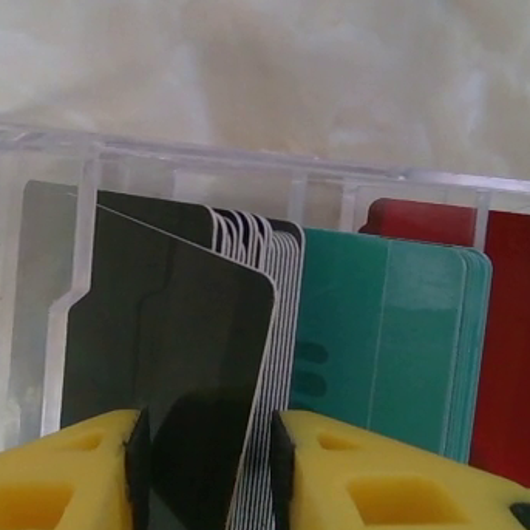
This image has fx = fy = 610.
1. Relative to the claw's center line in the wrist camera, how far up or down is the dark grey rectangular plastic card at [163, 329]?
Up 0.015 m.
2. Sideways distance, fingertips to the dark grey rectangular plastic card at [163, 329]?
Left 0.008 m.
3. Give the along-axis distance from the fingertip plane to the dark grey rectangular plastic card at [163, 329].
0.008 m.
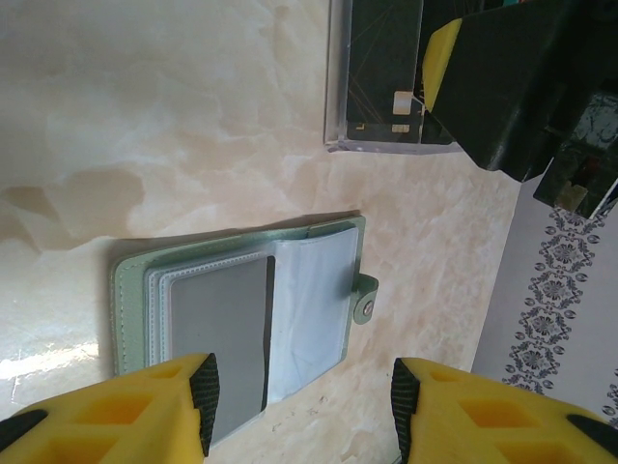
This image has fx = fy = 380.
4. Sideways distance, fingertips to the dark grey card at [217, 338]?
Left 0.037 m.
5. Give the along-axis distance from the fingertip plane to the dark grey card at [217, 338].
0.056 m.
